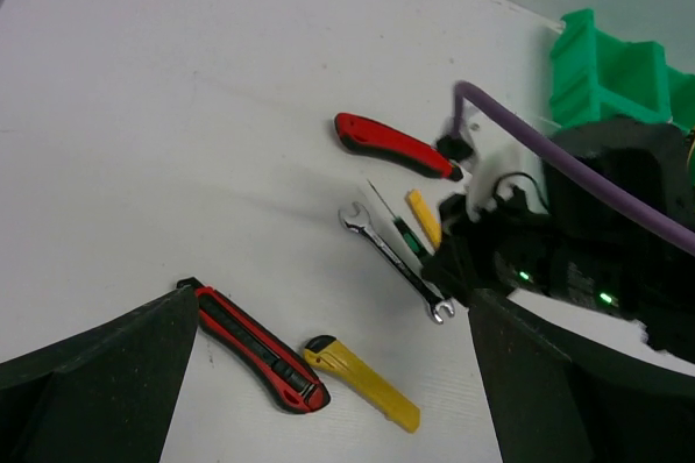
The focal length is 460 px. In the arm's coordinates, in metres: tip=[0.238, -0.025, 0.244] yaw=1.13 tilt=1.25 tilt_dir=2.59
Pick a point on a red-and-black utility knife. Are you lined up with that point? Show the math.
Red-and-black utility knife: at (293, 384)
Spot straight below the gripper: (248, 366)
Error right in the picture ≈ 0.037 m
Error up in the picture ≈ -0.015 m
Picture right, in the arm's axes = (cos(yaw), sin(yaw)) = (cos(1.13), sin(1.13)) = (0.427, 0.904)
Picture up, in the arm's axes = (-sin(yaw), cos(yaw)) = (-0.904, 0.427)
Move = error right × picture right + error up × picture up = 0.037 × (0.427, 0.904) + (-0.015) × (-0.904, 0.427) = (0.029, 0.027) m
Goal = tip + move = (0.238, -0.025) + (0.029, 0.027) = (0.267, 0.002) m
Length of the move = √(0.029² + 0.027²) = 0.040 m
Lined up (within 0.02 m)? 0.040 ≥ 0.02, so no
